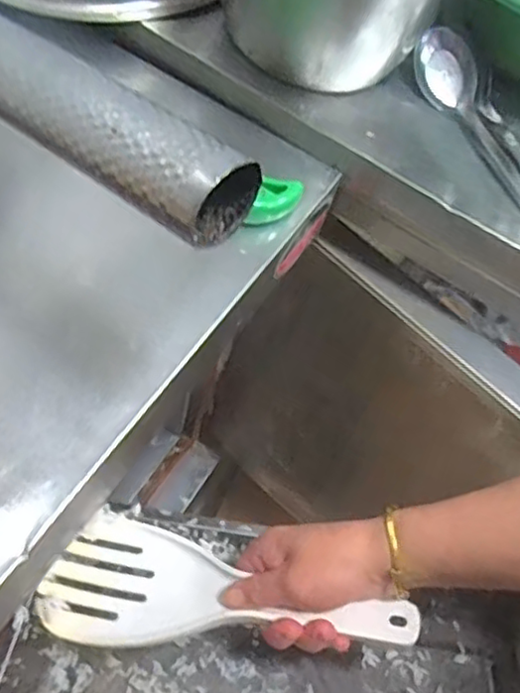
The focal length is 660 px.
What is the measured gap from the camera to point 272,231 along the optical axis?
1.402 ft

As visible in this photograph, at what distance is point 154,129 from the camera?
0.757 ft

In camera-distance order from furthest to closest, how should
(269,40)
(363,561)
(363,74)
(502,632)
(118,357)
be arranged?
(363,74) → (502,632) → (269,40) → (363,561) → (118,357)

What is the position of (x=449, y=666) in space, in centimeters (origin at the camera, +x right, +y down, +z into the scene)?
(13.6, 23.1, 47.1)

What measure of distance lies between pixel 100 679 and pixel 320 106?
0.429 meters

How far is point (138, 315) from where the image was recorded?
1.187 ft

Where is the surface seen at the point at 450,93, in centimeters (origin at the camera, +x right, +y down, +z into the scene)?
(14.1, -18.8, 50.4)

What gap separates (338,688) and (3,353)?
32.8cm

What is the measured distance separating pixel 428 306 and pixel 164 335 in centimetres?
23.7

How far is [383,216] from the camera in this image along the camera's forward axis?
48.2cm

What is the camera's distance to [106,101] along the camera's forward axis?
0.784 feet

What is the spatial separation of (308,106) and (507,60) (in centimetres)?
18.1

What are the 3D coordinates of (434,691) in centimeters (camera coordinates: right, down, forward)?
(12.3, 24.4, 46.1)

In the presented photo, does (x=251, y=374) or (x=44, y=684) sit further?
(x=251, y=374)

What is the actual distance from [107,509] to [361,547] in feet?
0.641

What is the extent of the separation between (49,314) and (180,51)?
23.6 cm

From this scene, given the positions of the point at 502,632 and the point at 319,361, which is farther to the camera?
the point at 319,361

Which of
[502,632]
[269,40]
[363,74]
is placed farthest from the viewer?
[363,74]

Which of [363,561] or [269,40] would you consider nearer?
[363,561]

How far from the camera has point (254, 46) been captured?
1.536 ft

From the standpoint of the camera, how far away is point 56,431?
12.57 inches

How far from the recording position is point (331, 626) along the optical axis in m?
0.406

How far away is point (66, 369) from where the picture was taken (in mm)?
336
